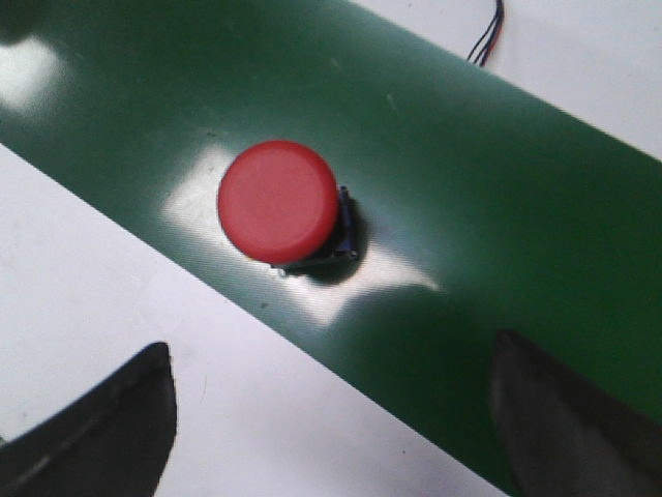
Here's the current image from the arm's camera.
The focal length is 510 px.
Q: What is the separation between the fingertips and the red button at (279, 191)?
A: 57 millimeters away.
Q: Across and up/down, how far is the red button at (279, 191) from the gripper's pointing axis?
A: The gripper should go 16 millimeters left and 32 millimeters up.
